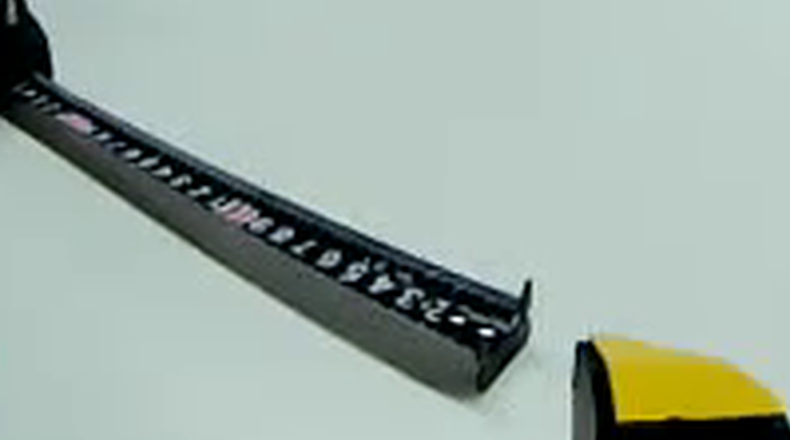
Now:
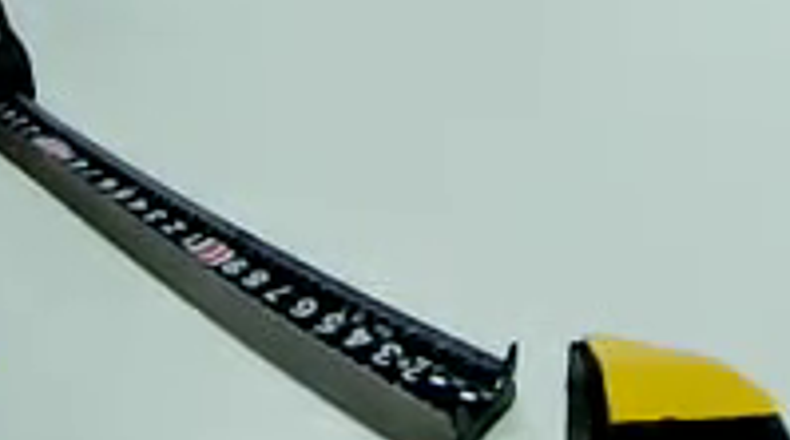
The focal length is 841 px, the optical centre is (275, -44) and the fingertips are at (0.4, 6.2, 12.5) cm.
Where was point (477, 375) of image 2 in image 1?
[496, 312]
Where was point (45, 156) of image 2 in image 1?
[68, 131]
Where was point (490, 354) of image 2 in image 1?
[506, 293]
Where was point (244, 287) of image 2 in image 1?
[271, 242]
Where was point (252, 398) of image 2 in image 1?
[271, 356]
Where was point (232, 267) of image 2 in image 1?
[258, 225]
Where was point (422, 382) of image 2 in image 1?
[444, 321]
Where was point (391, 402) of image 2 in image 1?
[414, 342]
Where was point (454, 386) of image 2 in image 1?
[474, 323]
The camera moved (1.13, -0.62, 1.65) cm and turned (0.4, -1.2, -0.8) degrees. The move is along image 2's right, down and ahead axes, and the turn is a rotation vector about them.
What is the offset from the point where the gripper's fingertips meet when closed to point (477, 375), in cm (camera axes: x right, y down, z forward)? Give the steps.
In image 1: (496, 312)
Lens distortion: too large to triangulate
Depth ~ 18.2 cm
Right of the camera ~ 4.9 cm
Down from the camera ~ 10.2 cm
Offset = (right, down, depth) - fingertips = (4.9, 10.2, 18.2) - (0.4, 6.2, 12.5) = (4.5, 4.0, 5.7) cm
Between the fingers? no
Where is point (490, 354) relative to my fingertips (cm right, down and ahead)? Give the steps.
In image 1: (506, 293)
Lens distortion: too large to triangulate
Depth ~ 18.6 cm
Right of the camera ~ 5.3 cm
Down from the camera ~ 9.8 cm
Offset = (right, down, depth) - fingertips = (5.3, 9.8, 18.6) - (0.4, 6.2, 12.5) = (4.9, 3.6, 6.1) cm
Between the fingers? no
